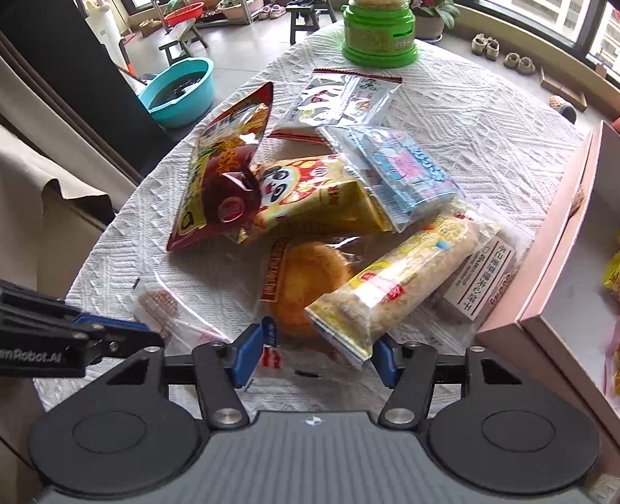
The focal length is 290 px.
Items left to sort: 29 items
(1) Can you tell me which is farther away, the point at <182, 36> or pixel <312, 138>?
Solution: The point at <182, 36>.
(2) Depth ordering question: the long rice bar at <404, 278> in front of the point at <310, 192> relative to the camera? True or false?
Solution: True.
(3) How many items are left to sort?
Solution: There are 29 items left to sort.
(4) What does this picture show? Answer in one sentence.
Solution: It shows a gripper above a cloth-covered table with a pile of wrapped snacks and a pink box beside them.
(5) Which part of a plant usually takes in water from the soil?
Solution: The roots usually take in water from the soil.
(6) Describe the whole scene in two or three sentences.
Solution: A black gripper with blue-lined fingers reaches over a table covered with a white textured cloth, where several packaged snacks are piled up. A pink box stands on the right and a jar with a green base is at the far end of the table. Behind the table are a teal basin, small stools and some shoes on the floor near the windows.
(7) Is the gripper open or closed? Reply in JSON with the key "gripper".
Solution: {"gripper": "open"}
